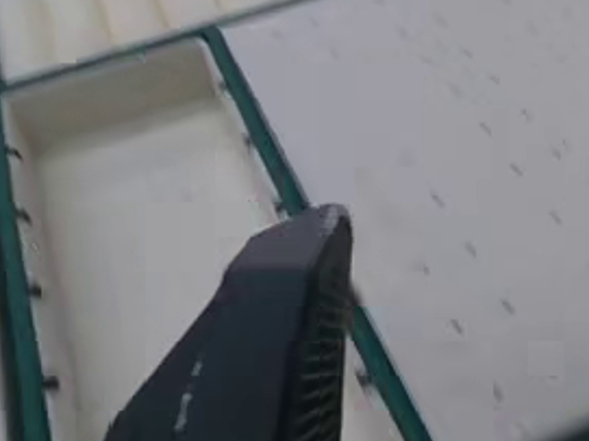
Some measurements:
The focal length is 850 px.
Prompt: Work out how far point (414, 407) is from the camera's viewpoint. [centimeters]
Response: 13.5

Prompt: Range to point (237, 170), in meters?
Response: 0.196

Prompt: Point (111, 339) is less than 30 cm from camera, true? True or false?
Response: true

